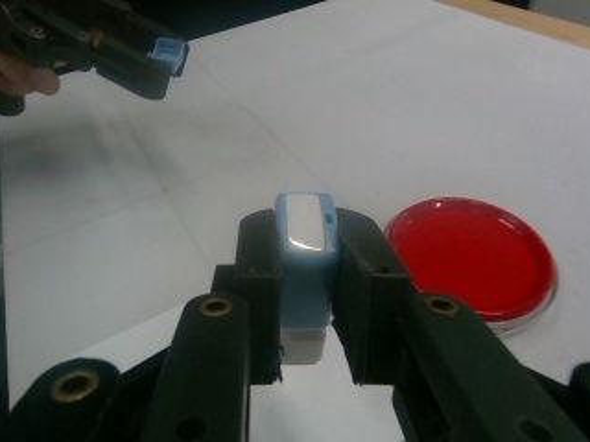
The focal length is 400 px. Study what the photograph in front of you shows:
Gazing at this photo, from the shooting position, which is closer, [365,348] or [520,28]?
[365,348]

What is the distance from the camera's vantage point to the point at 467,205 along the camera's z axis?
0.734 ft

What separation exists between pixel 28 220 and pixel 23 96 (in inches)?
3.35

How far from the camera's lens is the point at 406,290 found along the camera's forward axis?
75 millimetres

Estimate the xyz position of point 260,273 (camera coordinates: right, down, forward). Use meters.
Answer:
(-0.006, 0.010, 0.074)

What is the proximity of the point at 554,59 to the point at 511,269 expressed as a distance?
0.269 meters

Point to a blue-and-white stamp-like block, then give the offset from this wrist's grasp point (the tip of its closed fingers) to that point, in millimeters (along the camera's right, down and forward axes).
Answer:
[303, 277], offset (1, 6, -22)

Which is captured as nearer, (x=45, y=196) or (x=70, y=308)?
(x=70, y=308)

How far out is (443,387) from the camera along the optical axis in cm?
5.7

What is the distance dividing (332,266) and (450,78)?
323 mm

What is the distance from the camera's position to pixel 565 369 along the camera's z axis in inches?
6.85

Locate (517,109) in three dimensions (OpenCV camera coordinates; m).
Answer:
(0.168, -0.085, 0.314)

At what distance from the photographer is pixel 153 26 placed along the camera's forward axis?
0.785ft

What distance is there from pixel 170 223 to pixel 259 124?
0.395ft

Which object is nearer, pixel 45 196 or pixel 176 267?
pixel 176 267

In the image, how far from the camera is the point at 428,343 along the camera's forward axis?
0.063 metres

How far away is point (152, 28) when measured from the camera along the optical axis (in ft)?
0.778

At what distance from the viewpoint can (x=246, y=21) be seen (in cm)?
53.3
